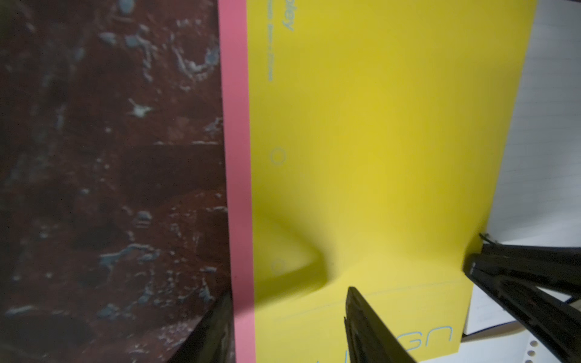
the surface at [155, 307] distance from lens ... 88 mm
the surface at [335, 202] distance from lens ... 99 mm
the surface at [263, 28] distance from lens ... 79 mm
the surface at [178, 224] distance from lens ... 85 mm
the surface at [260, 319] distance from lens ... 103 mm
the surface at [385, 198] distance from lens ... 104 mm
